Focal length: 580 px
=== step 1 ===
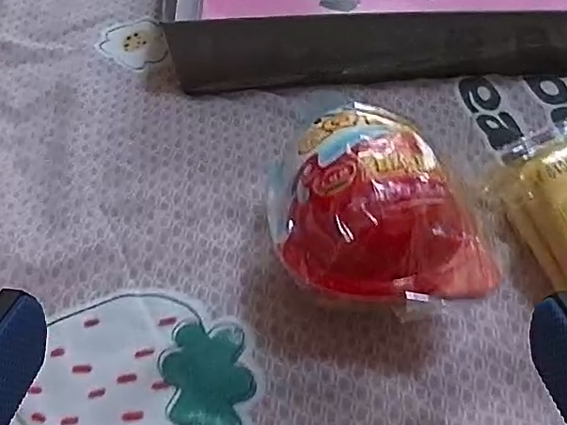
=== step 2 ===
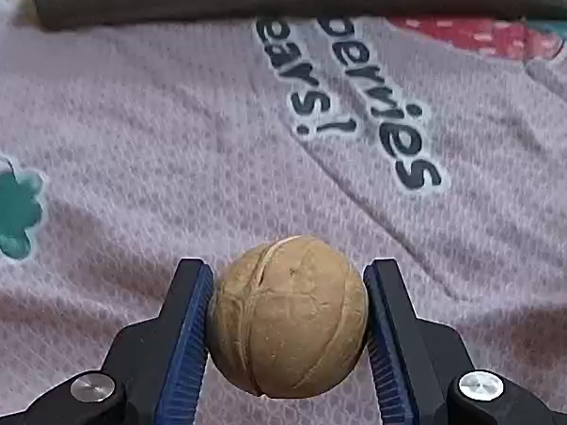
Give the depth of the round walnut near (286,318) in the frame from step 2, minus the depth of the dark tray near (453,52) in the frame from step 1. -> -121 millimetres
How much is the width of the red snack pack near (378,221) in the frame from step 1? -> 46 millimetres
